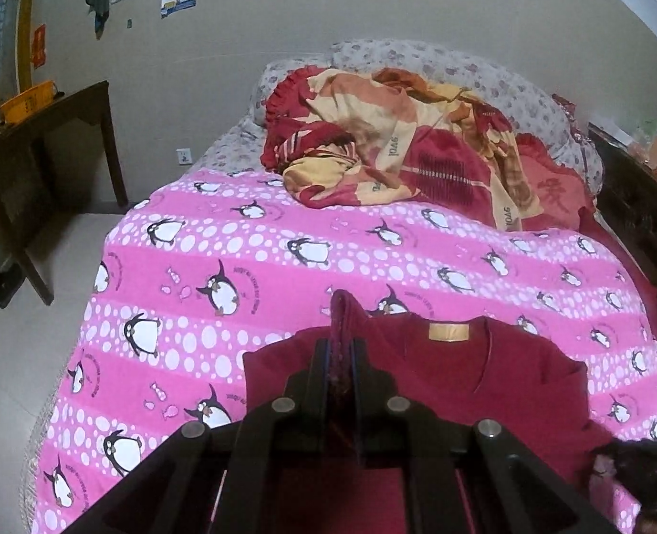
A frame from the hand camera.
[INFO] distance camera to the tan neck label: 11.5 inches
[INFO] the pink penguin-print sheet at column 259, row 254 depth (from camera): 12.8 inches
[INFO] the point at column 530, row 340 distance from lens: 11.3 inches
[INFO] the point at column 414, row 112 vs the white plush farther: No white plush visible
